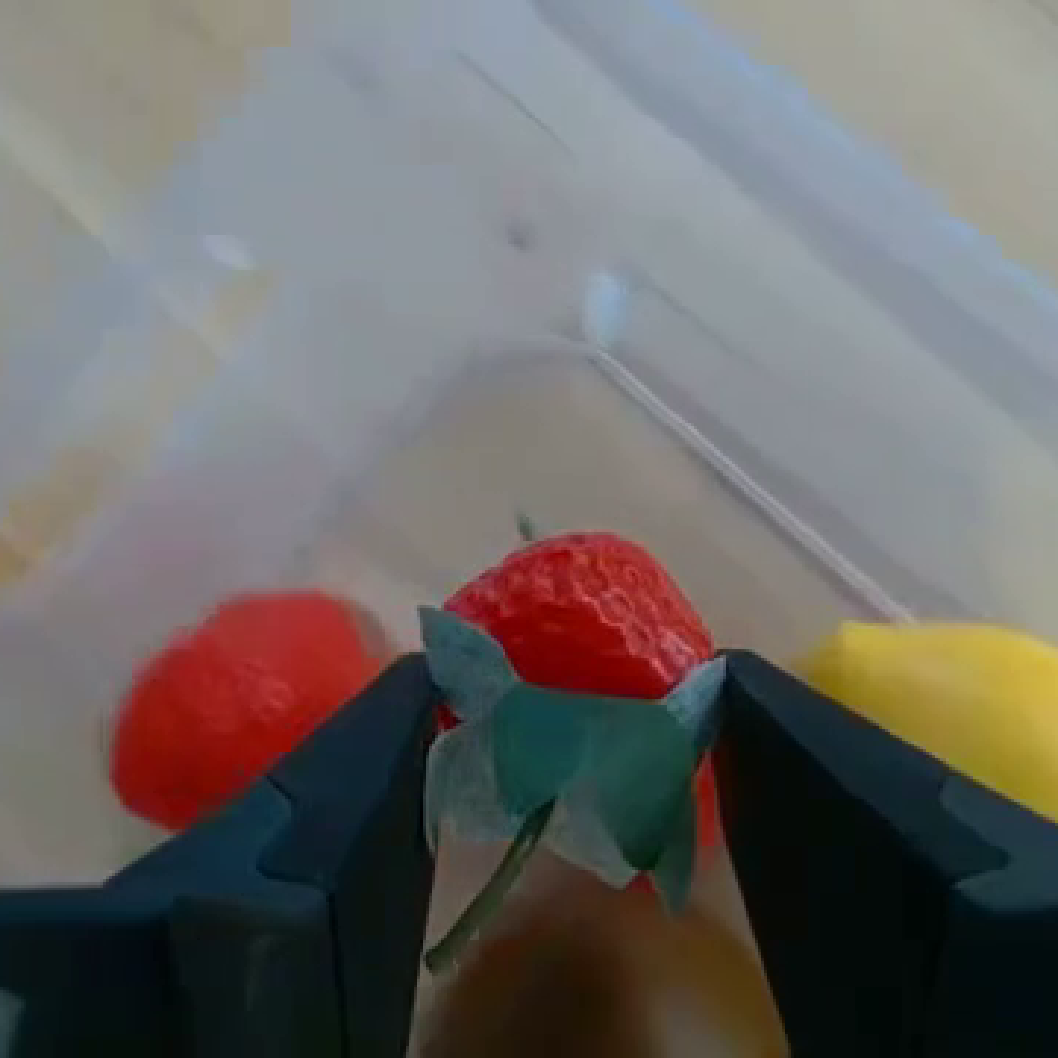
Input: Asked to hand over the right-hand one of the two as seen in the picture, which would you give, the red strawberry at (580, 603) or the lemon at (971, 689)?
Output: The lemon
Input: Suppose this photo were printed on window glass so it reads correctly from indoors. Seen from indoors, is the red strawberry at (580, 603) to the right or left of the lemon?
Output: Left
